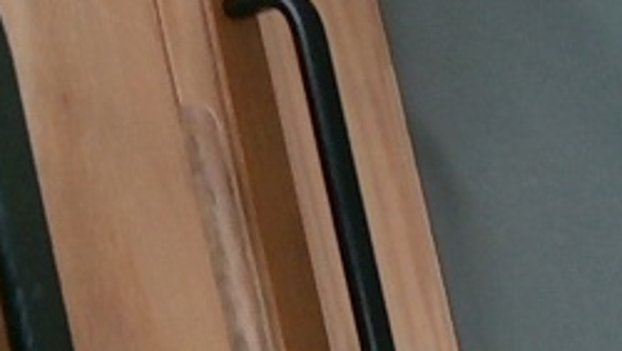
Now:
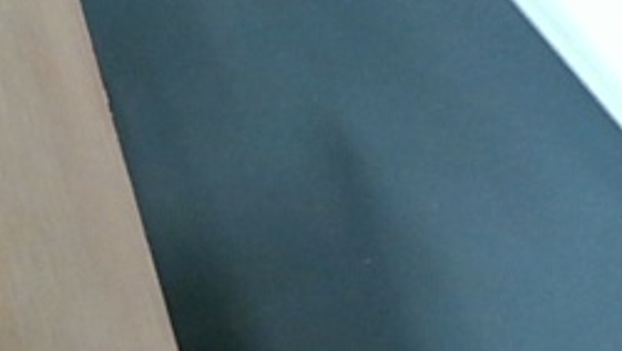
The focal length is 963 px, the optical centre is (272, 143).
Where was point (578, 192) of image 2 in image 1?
out of view
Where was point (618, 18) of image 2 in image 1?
out of view
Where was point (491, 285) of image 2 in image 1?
out of view
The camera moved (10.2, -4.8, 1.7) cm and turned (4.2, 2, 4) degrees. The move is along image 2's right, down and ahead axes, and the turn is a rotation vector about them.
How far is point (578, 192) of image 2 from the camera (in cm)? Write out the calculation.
In image 1: out of view, so can't triangulate
Estimated depth: about 33.7 cm
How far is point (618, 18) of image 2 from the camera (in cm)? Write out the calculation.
In image 1: out of view, so can't triangulate
Estimated depth: about 32.3 cm
